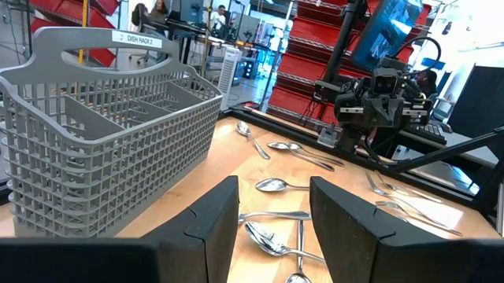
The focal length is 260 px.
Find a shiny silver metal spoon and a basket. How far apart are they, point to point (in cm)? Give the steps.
Shiny silver metal spoon: at (273, 184), depth: about 48.9 cm
Basket: at (142, 136), depth: about 27.2 cm
Difference in the image plane: about 17.8 cm
Depth difference = 48.9 - 27.2 = 21.7 cm
Straight-line distance = sqrt(difference in the image plane^2 + depth difference^2) = sqrt(17.8^2 + 21.7^2) = 28.1 cm
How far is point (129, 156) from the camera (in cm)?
25.8
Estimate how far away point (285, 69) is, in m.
2.602
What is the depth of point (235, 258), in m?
0.305
